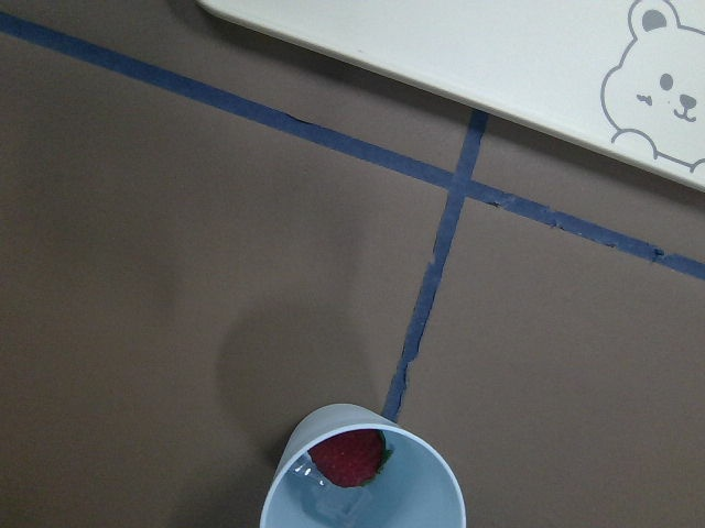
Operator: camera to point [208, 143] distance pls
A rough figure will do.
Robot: Approx. 27 cm
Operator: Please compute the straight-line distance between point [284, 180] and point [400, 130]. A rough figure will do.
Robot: Approx. 7 cm
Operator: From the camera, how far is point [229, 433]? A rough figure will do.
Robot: Approx. 26 cm
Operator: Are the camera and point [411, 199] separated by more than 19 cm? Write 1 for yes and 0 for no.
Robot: 1
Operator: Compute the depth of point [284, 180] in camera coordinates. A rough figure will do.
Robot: Approx. 27 cm
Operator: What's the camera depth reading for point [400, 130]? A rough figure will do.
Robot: Approx. 28 cm
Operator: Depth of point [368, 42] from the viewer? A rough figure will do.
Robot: Approx. 28 cm
